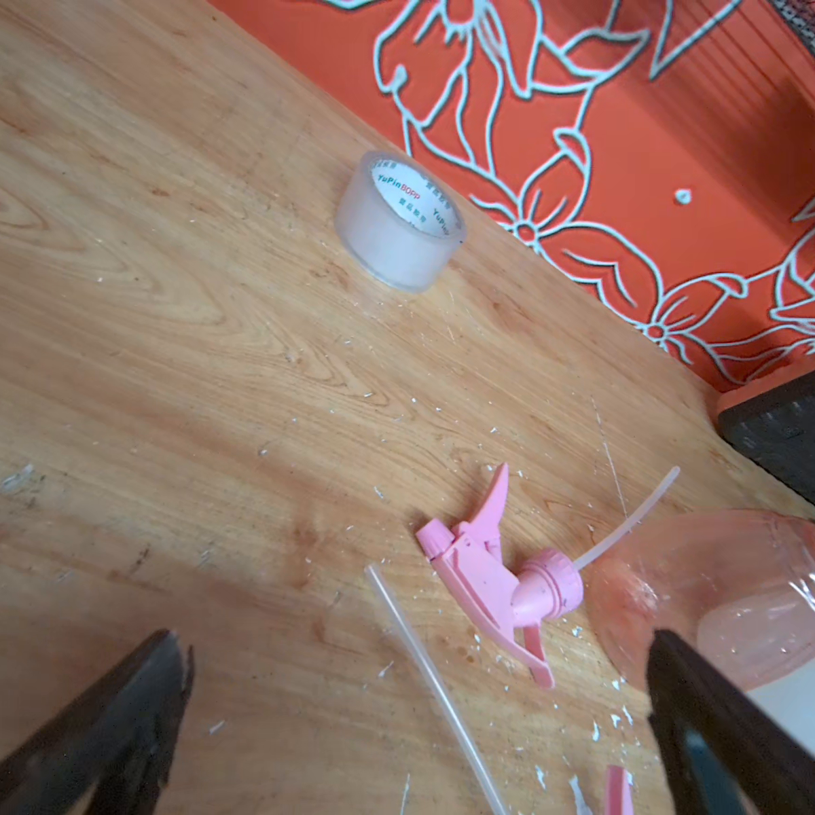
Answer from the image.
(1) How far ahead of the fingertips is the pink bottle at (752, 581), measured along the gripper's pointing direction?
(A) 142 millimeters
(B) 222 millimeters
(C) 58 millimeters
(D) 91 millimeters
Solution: D
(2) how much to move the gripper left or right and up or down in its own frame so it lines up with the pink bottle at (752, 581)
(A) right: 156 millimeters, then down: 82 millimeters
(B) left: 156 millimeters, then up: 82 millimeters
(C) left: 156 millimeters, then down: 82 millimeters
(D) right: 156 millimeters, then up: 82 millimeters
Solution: A
